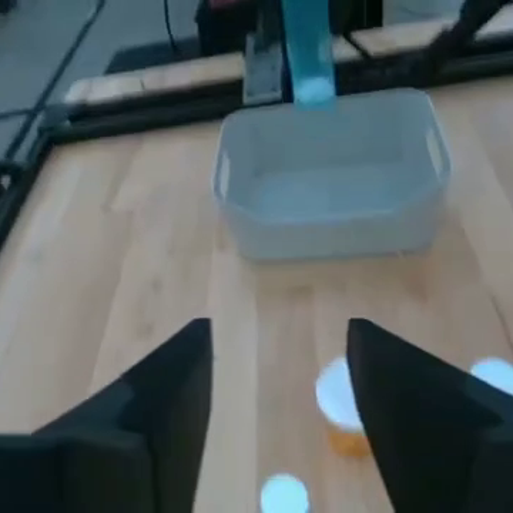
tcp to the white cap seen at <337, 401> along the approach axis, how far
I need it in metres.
About 0.127 metres.
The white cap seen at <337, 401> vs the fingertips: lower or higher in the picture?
Lower.
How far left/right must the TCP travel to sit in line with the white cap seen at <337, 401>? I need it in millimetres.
Right by 46 millimetres.
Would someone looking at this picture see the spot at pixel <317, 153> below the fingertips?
No.
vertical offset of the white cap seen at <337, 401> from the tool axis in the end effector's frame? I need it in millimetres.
Down by 112 millimetres.
